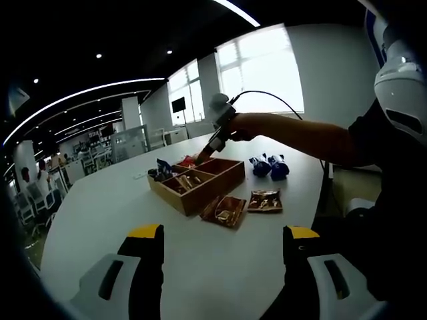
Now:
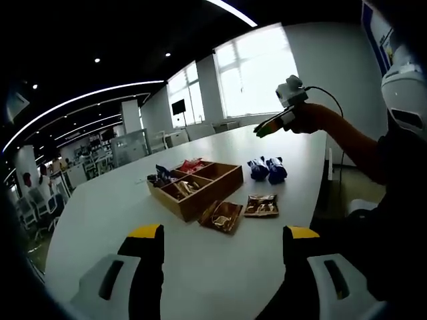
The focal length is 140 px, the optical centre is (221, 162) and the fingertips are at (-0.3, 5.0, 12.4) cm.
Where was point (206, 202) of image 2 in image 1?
[208, 197]
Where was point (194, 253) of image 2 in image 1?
[196, 248]
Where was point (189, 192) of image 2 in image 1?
[191, 186]
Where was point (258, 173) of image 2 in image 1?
[260, 169]
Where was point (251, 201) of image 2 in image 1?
[254, 196]
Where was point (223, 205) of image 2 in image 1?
[226, 200]
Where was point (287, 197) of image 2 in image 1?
[289, 193]
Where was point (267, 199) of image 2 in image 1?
[270, 194]
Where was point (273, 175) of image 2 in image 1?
[275, 171]
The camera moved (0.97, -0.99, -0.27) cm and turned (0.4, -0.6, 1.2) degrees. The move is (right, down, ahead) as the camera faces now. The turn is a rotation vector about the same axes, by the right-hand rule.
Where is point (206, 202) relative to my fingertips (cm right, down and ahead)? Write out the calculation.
Match in image 1: (208, 197)
Lens distortion: small
Without the rotation = (208, 197) rotated by (-0.4, 0.6, -1.2) degrees = (210, 198)
Disparity in x = 210 - 206 = 4 px, too small to triangulate
Depth ~ 29.4 cm
Right of the camera ~ -3.3 cm
Down from the camera ~ 8.6 cm
From the fingertips = (right, down, depth) - fingertips = (-3.3, 8.6, 29.4) - (-0.3, 5.0, 12.4) = (-3.0, 3.6, 17.0) cm
Would closing now pinch that exact spot? no
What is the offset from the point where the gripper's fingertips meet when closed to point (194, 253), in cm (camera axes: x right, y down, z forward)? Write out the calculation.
Match in image 1: (196, 248)
Lens distortion: too large to triangulate
Depth ~ 18.0 cm
Right of the camera ~ -4.2 cm
Down from the camera ~ 13.9 cm
From the fingertips = (right, down, depth) - fingertips = (-4.2, 13.9, 18.0) - (-0.3, 5.0, 12.4) = (-3.9, 8.9, 5.6) cm
Would closing now pinch that exact spot? no
